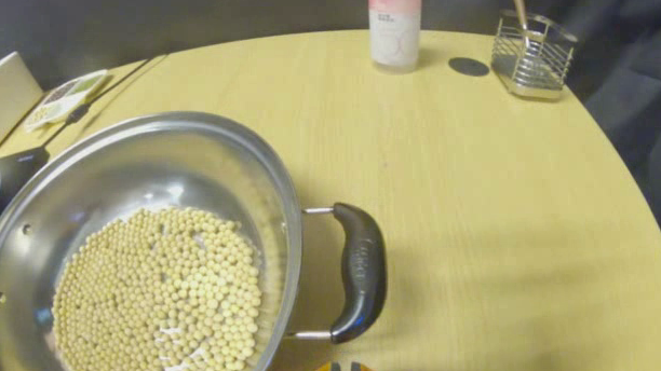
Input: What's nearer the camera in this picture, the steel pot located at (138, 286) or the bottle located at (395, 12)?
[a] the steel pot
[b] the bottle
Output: [a]
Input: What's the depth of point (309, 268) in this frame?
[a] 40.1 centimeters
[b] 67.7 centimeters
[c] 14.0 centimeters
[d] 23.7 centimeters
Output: [d]
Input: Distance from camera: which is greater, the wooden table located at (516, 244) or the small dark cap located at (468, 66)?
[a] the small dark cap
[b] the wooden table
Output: [a]
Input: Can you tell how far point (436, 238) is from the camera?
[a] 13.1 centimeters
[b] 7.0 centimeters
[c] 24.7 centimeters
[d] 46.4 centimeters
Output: [c]
